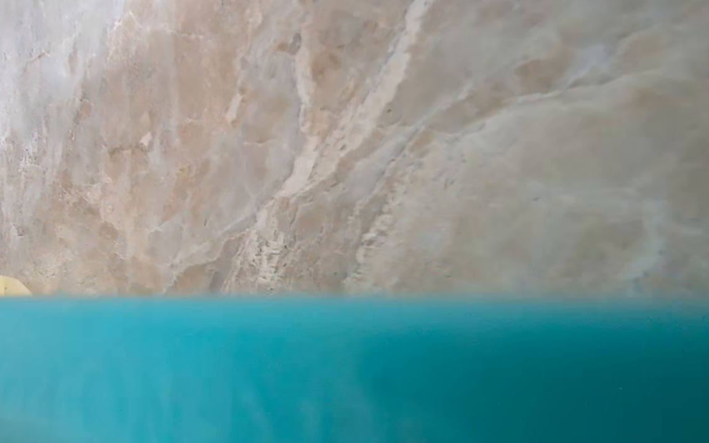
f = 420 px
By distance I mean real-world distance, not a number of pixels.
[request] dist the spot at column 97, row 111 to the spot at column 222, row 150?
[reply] The distance is about 9cm.
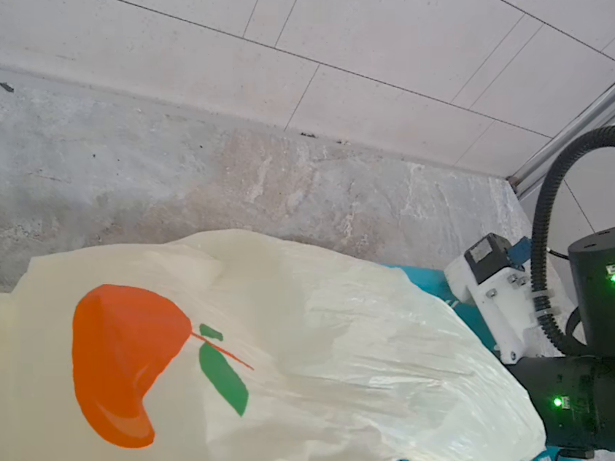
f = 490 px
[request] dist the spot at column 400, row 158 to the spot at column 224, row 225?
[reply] The distance is about 31cm.
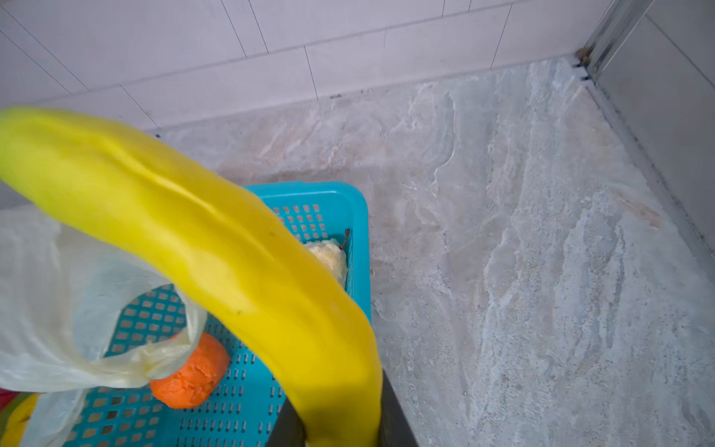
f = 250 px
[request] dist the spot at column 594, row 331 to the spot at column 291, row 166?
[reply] The distance is about 41cm.
